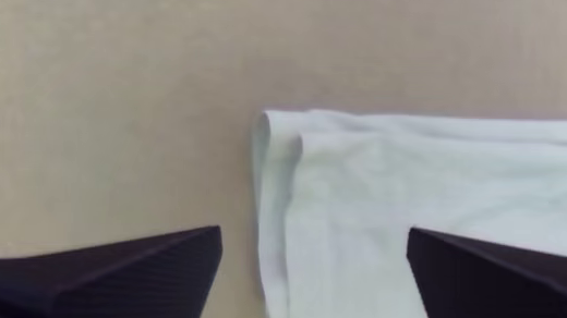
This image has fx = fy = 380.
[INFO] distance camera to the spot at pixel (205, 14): 19.2 centimetres
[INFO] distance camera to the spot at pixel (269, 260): 19.2 centimetres
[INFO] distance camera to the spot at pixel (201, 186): 18.8 centimetres
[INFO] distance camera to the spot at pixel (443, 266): 9.0 centimetres
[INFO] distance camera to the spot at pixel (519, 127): 22.1 centimetres
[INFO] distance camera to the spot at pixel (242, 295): 18.8 centimetres
